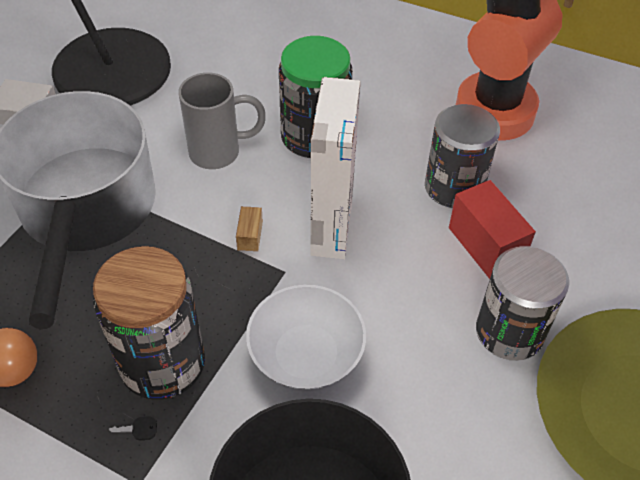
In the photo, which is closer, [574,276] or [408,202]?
[574,276]

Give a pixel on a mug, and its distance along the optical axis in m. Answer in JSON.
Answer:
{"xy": [215, 122], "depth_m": 0.944}

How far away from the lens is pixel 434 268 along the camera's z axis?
3.004 feet

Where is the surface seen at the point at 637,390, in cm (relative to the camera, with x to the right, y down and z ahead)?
(32.7, 15.5, 81.9)

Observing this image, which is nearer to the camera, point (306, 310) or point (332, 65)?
point (306, 310)

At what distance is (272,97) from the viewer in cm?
108.8

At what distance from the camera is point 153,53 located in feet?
3.65

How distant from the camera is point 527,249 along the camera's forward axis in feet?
2.61

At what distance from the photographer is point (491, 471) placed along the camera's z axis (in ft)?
2.52

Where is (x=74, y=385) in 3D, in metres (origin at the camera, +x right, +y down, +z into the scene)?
(-0.252, 0.149, 0.818)

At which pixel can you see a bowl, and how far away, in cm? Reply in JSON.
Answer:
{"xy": [306, 336], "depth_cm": 85.3}

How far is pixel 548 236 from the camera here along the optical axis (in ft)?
3.11

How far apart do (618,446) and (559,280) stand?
17.4 centimetres

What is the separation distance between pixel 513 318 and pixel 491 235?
12.0 centimetres

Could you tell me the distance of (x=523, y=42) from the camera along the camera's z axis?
91.4 centimetres

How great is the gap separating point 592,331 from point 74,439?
545 millimetres

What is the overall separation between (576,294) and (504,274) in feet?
0.54

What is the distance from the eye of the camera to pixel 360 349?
31.79 inches

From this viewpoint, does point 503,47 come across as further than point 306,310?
Yes
